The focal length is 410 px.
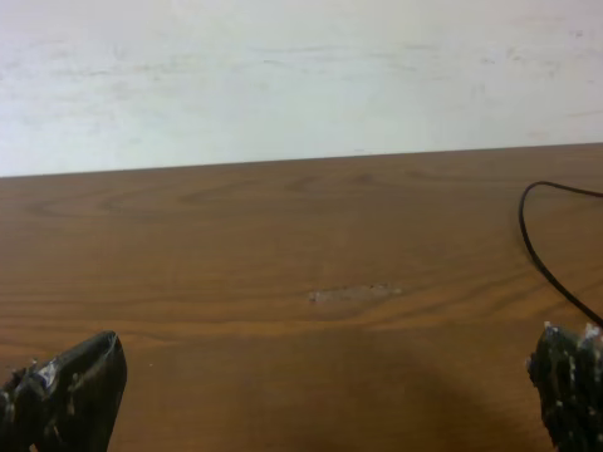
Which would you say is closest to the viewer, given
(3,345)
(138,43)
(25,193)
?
(3,345)

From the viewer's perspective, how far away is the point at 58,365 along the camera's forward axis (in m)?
0.077

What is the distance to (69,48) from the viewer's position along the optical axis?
533 millimetres

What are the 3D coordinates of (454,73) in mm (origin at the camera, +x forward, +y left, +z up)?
(562, -216, 215)

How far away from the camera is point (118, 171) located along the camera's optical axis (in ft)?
2.035

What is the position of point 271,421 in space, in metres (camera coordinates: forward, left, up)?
(0.264, 0.019, -0.126)

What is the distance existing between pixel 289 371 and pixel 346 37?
43.4 cm

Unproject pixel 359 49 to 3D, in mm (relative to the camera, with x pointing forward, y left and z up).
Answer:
(544, -79, 238)

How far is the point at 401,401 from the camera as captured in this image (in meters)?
0.268

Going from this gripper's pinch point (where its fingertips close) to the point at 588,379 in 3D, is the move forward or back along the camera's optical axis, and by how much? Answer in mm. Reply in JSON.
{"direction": "back", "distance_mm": 21}

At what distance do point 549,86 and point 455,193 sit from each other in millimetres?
245

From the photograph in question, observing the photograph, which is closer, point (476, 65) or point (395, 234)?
point (395, 234)

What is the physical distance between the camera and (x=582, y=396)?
0.077m

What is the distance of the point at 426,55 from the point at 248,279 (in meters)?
0.395

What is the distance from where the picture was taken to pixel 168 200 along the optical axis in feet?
1.747

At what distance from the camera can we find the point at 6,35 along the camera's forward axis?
524 millimetres

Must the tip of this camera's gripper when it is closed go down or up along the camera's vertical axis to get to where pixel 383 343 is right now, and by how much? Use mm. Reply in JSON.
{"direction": "down", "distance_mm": 56}

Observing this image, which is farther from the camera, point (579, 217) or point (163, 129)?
point (163, 129)

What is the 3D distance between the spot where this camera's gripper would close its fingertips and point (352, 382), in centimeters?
20.6

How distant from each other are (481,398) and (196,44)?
512mm

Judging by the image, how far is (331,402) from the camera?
27.2cm

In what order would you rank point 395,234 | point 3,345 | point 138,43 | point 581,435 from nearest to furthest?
point 581,435
point 3,345
point 395,234
point 138,43

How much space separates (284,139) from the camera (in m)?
0.606

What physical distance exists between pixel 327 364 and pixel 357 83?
408 mm

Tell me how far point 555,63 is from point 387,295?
0.456 meters

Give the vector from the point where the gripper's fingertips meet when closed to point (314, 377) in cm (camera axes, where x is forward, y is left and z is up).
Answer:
(19.4, -0.6, -7.3)

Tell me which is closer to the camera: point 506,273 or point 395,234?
point 506,273
